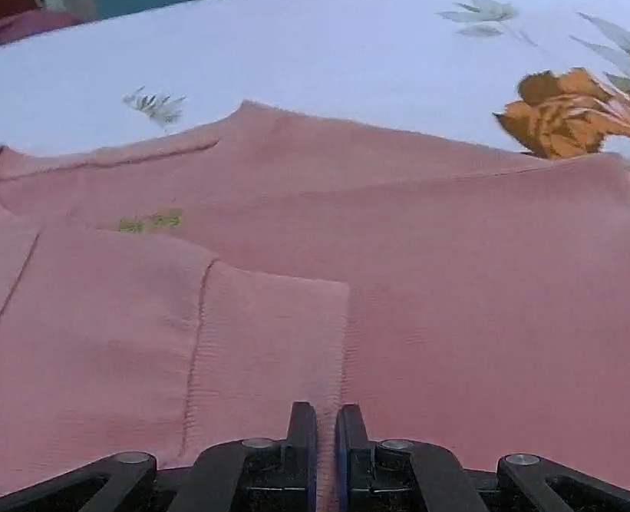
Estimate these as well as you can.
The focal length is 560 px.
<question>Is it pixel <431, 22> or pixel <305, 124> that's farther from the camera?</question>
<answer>pixel <431, 22></answer>
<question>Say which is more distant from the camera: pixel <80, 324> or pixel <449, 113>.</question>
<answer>pixel <449, 113></answer>
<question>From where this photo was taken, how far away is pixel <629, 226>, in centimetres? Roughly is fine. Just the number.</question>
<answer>22</answer>
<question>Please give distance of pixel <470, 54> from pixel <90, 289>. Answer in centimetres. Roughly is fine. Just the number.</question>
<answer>26</answer>
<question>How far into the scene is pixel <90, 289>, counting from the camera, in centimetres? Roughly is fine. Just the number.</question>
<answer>19</answer>
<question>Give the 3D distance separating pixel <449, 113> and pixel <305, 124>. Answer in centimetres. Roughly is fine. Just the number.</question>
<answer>8</answer>
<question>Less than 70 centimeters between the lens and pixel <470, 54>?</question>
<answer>yes</answer>
